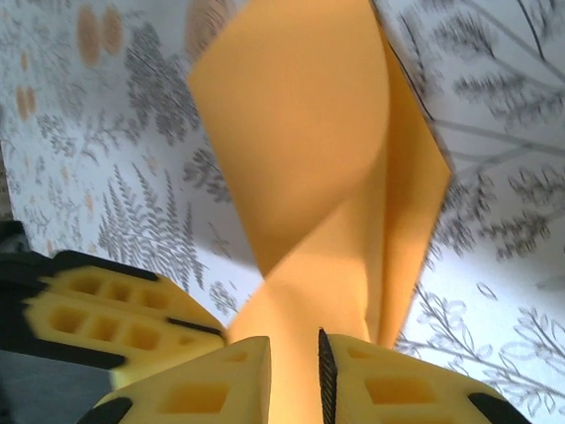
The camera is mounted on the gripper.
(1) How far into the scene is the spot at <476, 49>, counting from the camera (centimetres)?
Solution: 9.9 cm
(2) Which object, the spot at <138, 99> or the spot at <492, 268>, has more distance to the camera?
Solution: the spot at <138, 99>
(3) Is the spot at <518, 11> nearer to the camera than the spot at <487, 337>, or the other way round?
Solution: the spot at <518, 11>
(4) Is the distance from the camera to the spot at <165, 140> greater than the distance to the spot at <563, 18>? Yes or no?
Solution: yes
